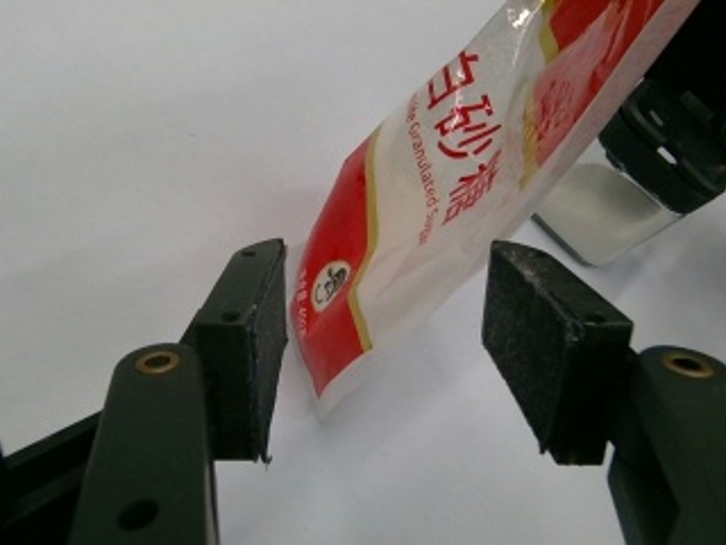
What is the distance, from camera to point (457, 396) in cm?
24.1

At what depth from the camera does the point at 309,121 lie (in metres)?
0.289

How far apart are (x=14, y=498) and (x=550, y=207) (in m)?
0.318

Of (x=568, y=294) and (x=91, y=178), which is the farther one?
(x=91, y=178)

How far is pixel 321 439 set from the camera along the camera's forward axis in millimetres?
199

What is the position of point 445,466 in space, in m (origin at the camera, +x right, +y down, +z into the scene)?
(0.036, 0.086, 0.219)

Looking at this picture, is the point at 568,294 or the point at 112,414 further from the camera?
the point at 568,294

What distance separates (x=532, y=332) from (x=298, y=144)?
21.7 cm

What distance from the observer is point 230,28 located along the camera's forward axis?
11.81 inches

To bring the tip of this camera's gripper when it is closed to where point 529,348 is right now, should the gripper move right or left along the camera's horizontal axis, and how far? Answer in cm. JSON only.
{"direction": "right", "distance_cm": 2.5}

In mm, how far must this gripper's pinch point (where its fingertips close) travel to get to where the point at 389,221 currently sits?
60

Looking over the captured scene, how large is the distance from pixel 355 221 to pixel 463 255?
4.8cm

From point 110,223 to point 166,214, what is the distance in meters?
0.024

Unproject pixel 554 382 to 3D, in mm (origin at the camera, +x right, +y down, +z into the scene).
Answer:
(30, 17, 80)

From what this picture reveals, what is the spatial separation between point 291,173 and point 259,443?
20.1 centimetres

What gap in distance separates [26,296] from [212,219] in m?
0.082

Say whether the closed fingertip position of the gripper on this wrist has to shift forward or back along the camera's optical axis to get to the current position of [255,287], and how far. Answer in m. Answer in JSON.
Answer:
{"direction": "back", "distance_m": 0.028}

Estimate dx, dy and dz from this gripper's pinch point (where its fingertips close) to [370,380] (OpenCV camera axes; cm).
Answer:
(0.0, 4.1, 11.0)

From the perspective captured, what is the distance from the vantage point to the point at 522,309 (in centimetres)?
9.0

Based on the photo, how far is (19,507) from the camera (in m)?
0.059

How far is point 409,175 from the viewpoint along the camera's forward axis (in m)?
0.170

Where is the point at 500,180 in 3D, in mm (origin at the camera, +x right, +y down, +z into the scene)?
(39, -27, 144)

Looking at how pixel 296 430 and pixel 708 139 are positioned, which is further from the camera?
pixel 708 139

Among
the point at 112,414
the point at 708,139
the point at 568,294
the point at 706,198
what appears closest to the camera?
the point at 112,414

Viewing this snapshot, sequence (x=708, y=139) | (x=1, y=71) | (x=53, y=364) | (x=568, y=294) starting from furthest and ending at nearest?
(x=708, y=139)
(x=1, y=71)
(x=53, y=364)
(x=568, y=294)

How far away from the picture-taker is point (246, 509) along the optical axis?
174 mm

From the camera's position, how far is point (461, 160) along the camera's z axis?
158 millimetres
